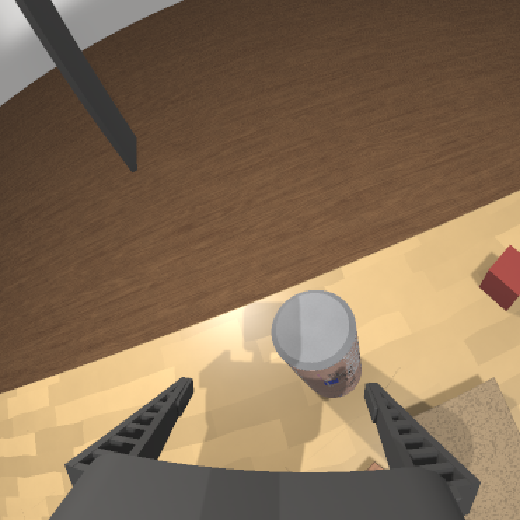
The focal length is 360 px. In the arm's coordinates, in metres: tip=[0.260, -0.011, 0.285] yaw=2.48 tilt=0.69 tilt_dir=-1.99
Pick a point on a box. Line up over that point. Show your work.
Box: at (489, 453)
Going straight down, the gripper lands at: (327, 420)
Error right in the image ≈ 0.138 m
Error up in the image ≈ -0.044 m
Image right, in the arm's axes = (cos(yaw), sin(yaw)) = (cos(2.48), sin(2.48)) = (-0.789, 0.614)
Image up, in the arm's axes = (-sin(yaw), cos(yaw)) = (-0.614, -0.789)
Move = error right × image right + error up × image up = 0.138 × (-0.789, 0.614) + (-0.044) × (-0.614, -0.789) = (-0.082, 0.119) m
Goal = tip + move = (0.260, -0.011) + (-0.082, 0.119) = (0.178, 0.108) m
Length of the move = √((-0.082)² + 0.119²) = 0.145 m
Lined up to begin with (within 0.02 m)? 0.145 ≥ 0.02, so no
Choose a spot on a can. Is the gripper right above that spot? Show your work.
Can: at (318, 341)
Going straight down, the gripper lands at: (327, 420)
Error right in the image ≈ 0.012 m, ignoring height (the point only appears left of the landing spot because of the viewpoint)
Error up in the image ≈ 0.037 m
Image right, in the arm's axes = (cos(yaw), sin(yaw)) = (cos(2.48), sin(2.48)) = (-0.789, 0.614)
Image up, in the arm's axes = (-sin(yaw), cos(yaw)) = (-0.614, -0.789)
Move = error right × image right + error up × image up = 0.012 × (-0.789, 0.614) + 0.037 × (-0.614, -0.789) = (-0.032, -0.022) m
Goal = tip + move = (0.260, -0.011) + (-0.032, -0.022) = (0.228, -0.033) m
Length of the move = √((-0.032)² + (-0.022)²) = 0.039 m
Lined up (within 0.02 m)? 0.039 ≥ 0.02, so no
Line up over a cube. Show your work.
Cube: at (508, 278)
Going straight down, the gripper lands at: (327, 420)
Error right in the image ≈ 0.179 m
Error up in the image ≈ 0.108 m
Image right, in the arm's axes = (cos(yaw), sin(yaw)) = (cos(2.48), sin(2.48)) = (-0.789, 0.614)
Image up, in the arm's axes = (-sin(yaw), cos(yaw)) = (-0.614, -0.789)
Move = error right × image right + error up × image up = 0.179 × (-0.789, 0.614) + 0.108 × (-0.614, -0.789) = (-0.208, 0.025) m
Goal = tip + move = (0.260, -0.011) + (-0.208, 0.025) = (0.052, 0.014) m
Length of the move = √((-0.208)² + 0.025²) = 0.209 m
Lined up to begin with (within 0.02 m)? 0.209 ≥ 0.02, so no
